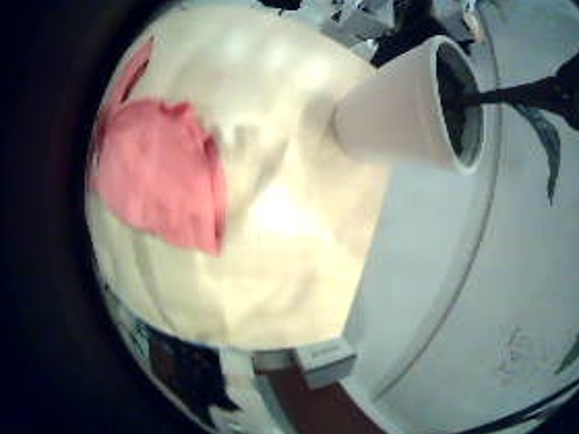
the surface at (362, 168)-to-surface at (443, 187) depth gap: 14.8 centimetres
the surface at (420, 133)-to-surface at (451, 201) depth gap: 30.8 centimetres
the surface at (478, 201)-to-surface at (410, 203) depth gap: 34.0 centimetres
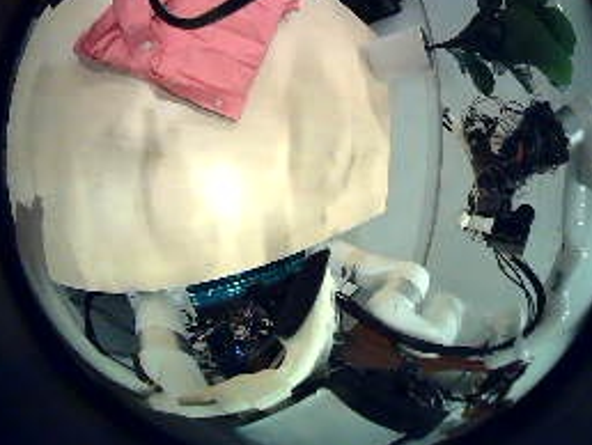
the surface at (248, 21)-to-surface at (338, 168) depth gap: 31.7 centimetres
the surface at (340, 209)-to-surface at (361, 244) depth gap: 93.2 centimetres
the surface at (365, 92)-to-surface at (434, 168) depth gap: 39.0 centimetres
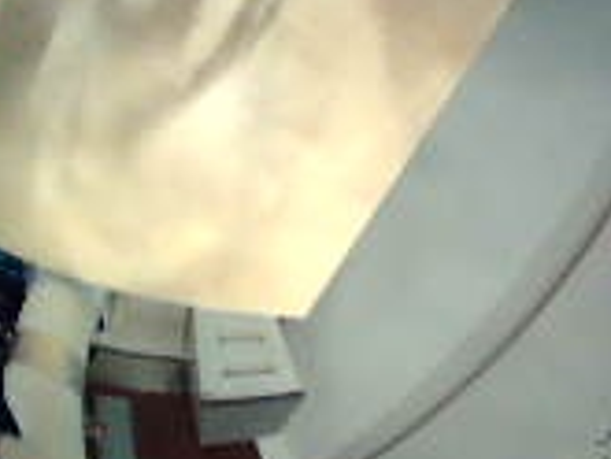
the surface at (242, 72)-to-surface at (442, 434) depth gap: 40.3 centimetres
the surface at (601, 372)-to-surface at (383, 231) depth gap: 60.5 centimetres
